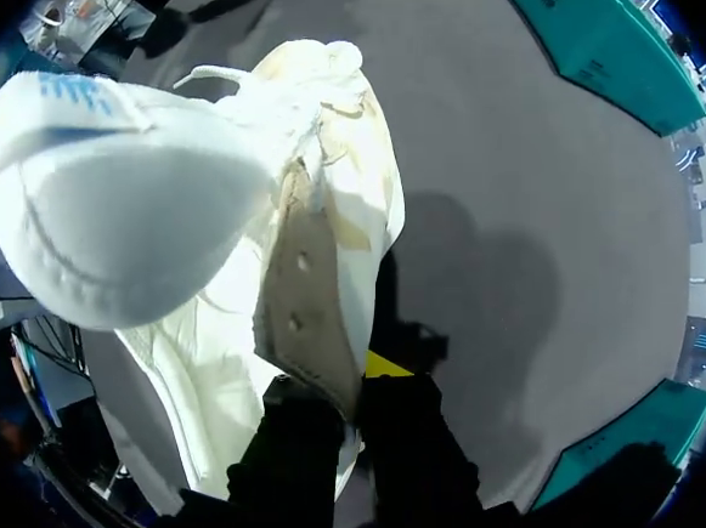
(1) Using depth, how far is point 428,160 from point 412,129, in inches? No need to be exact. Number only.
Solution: 1
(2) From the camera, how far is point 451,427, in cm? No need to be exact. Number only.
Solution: 16
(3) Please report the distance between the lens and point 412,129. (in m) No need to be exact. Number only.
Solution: 0.17
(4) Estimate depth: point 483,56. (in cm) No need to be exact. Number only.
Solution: 16
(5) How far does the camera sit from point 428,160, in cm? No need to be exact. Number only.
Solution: 17
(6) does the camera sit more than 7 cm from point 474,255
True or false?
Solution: true
